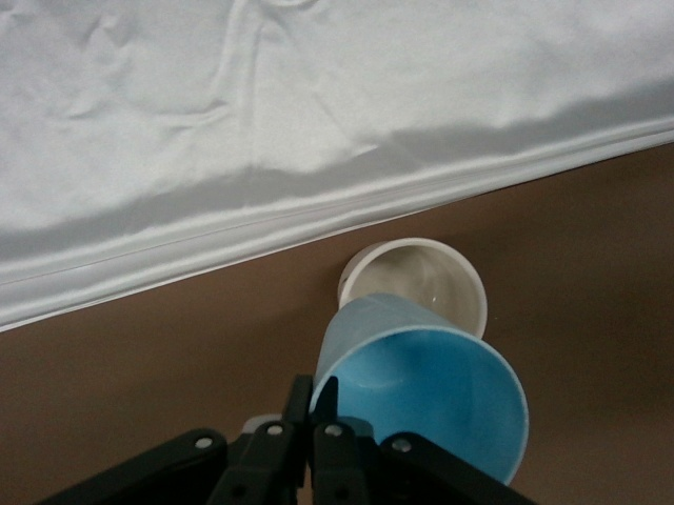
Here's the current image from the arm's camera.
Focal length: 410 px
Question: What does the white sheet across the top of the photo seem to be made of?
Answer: It seems to be made of a smooth, slightly shiny fabric.

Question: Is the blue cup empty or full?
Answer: Empty

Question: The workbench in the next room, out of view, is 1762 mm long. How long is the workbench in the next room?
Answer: 1762 mm

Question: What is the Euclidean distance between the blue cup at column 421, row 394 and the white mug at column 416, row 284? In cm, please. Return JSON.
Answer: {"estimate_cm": 13.7}

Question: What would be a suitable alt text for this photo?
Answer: A black gripper holds a blue cup beside a cream-white cup on a brown surface, with white cloth behind.

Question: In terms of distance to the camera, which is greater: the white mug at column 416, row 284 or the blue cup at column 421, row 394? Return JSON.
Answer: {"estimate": "white mug"}

